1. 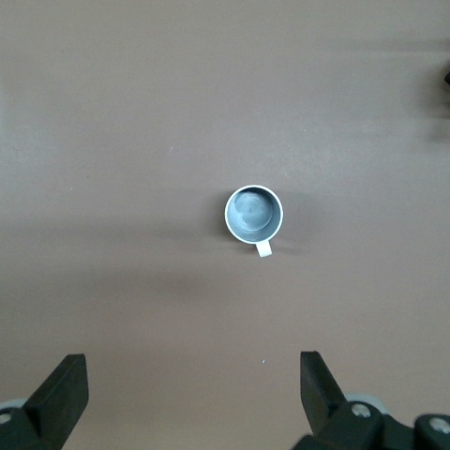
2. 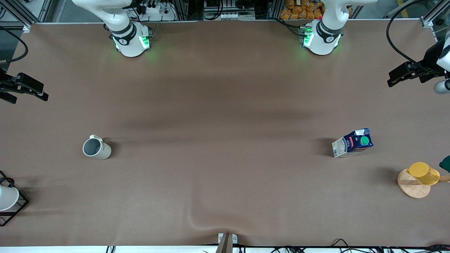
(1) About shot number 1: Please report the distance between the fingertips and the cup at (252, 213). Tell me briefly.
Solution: Distance from the fingertips to the cup at (252, 213): 44.7 cm.
